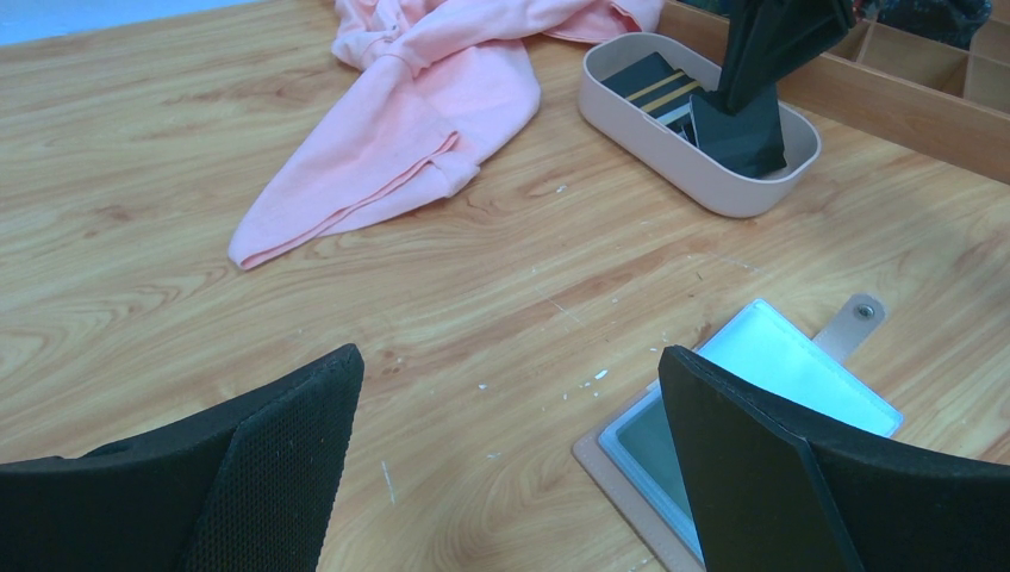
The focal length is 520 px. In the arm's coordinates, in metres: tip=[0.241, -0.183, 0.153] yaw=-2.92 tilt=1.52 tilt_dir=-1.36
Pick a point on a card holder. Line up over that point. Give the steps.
Card holder: at (762, 370)
Going straight down, the gripper lands at: (497, 495)
Gap right in the picture: about 0.147 m
Gap up in the picture: about 0.067 m
Picture right, in the arm's axes = (cos(yaw), sin(yaw)) = (cos(-2.92), sin(-2.92)) = (-0.976, -0.220)
Picture up, in the arm's axes = (-sin(yaw), cos(yaw)) = (0.220, -0.976)
Move = gap right * picture right + gap up * picture up = 0.147 * (-0.976, -0.220) + 0.067 * (0.220, -0.976) = (-0.129, -0.098) m
Goal = tip + move = (0.241, -0.183) + (-0.129, -0.098) = (0.112, -0.281) m
Distance to move = sqrt((-0.129)^2 + (-0.098)^2) = 0.162 m
Lined up before moving (within 0.02 m)? 0.162 >= 0.02, so no
